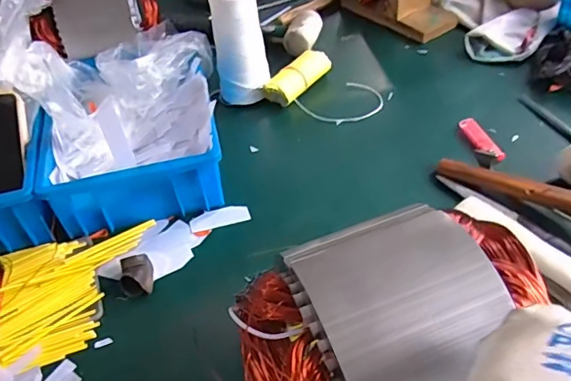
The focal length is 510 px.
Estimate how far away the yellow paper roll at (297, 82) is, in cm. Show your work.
Edges: (269, 100), (325, 53)
Actual size ≈ 10.6 cm
Size in pixels = sqrt((325 - 269)^2 + (100 - 53)^2) = 73 px
Depth = focal length * actual size / size in pixels = 510 * 10.6 / 73 = 74.1 cm
